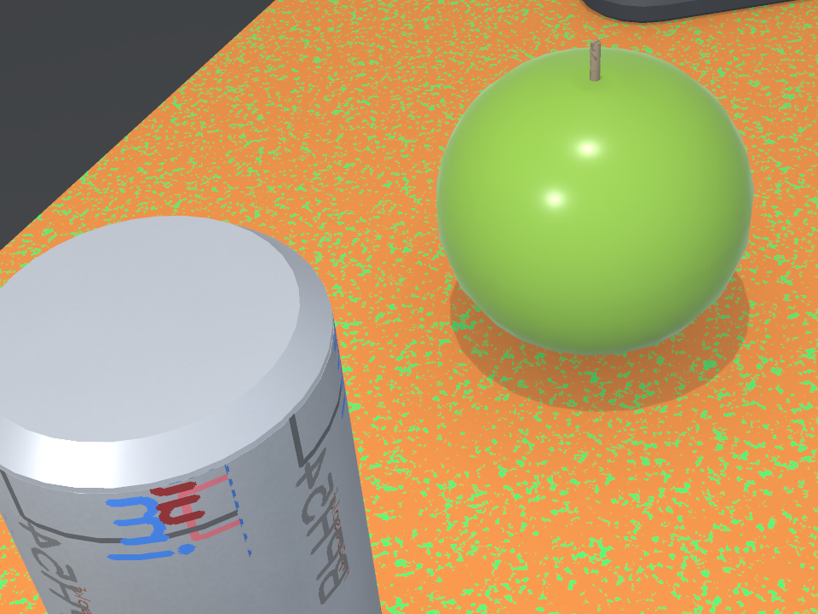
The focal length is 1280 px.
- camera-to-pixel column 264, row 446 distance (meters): 0.16
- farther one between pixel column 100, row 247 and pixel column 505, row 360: pixel column 505, row 360
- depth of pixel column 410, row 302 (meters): 0.37
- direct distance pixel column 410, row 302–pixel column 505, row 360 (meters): 0.04
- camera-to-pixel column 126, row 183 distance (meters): 0.43
